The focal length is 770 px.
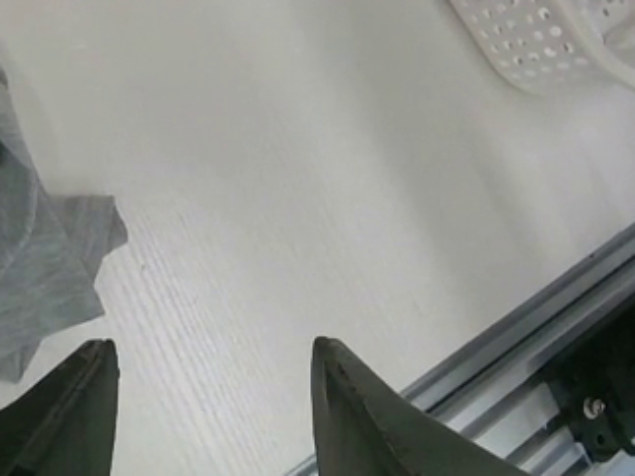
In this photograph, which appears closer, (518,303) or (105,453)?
(105,453)

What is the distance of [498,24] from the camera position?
472 mm

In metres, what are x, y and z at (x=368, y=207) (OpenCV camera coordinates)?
(0.027, -0.017, 0.443)

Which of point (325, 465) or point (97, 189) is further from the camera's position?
point (97, 189)

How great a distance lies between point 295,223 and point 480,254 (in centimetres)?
12.9

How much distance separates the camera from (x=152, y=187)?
37.5 centimetres

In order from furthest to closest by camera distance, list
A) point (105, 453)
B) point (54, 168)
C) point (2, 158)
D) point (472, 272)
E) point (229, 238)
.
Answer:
point (472, 272) > point (229, 238) > point (54, 168) > point (2, 158) > point (105, 453)

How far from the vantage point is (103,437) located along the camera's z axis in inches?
5.03

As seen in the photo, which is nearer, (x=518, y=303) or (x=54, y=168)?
(x=54, y=168)

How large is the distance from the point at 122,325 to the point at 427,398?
0.604 ft

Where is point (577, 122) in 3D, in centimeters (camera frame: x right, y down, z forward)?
(17.1, -7.7, 54.5)

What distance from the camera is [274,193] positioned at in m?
0.41

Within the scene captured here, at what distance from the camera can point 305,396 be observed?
15.82 inches

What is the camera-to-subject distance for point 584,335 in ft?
1.67

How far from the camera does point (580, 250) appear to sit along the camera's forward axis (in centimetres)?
52.8

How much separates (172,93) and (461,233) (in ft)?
0.64

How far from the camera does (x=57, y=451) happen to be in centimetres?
9.2

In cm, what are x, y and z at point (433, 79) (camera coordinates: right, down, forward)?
(6.9, -9.6, 48.3)

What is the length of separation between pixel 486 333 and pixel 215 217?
0.19 m

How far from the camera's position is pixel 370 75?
45.9 centimetres

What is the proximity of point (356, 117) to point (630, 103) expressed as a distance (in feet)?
0.78

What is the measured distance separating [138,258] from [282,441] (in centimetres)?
11.9

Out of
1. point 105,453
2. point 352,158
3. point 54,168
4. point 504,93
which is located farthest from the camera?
point 504,93
